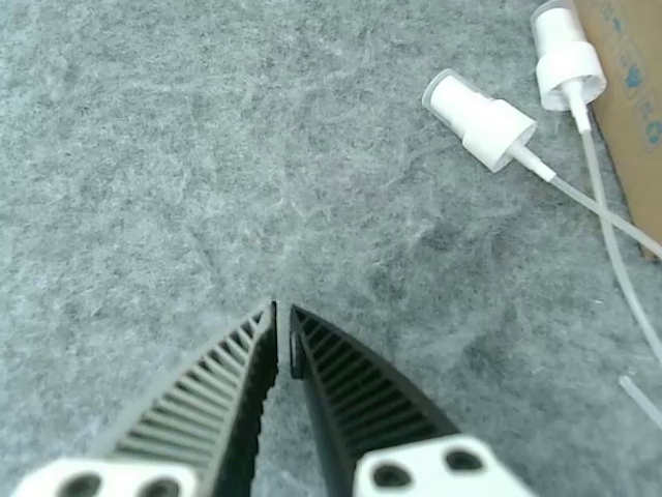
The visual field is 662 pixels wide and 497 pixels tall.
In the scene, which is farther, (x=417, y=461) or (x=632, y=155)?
(x=632, y=155)

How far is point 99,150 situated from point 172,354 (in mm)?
95

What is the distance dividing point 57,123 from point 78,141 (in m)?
0.015

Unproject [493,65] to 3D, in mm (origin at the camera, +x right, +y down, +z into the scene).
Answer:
(71, -81, 203)

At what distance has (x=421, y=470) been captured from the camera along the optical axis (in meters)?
0.074

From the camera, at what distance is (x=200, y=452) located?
0.084 m

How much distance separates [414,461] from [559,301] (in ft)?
0.372

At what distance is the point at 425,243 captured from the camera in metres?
0.177

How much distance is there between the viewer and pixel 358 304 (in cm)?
17.0

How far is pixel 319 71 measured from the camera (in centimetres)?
20.6

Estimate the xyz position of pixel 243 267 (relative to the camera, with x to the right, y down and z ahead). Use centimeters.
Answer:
(-3.3, 0.6, 17.7)

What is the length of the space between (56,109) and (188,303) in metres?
0.114

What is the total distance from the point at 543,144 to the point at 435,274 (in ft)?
0.237

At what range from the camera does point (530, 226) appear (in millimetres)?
177

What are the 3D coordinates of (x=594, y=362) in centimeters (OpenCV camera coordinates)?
(8.9, 3.7, 15.7)

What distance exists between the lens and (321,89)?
203mm

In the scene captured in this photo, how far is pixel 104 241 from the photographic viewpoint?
184 millimetres

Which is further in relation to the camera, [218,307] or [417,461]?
[218,307]

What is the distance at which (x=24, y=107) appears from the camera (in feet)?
0.689

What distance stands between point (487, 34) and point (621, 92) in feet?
0.202

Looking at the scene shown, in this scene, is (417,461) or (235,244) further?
(235,244)
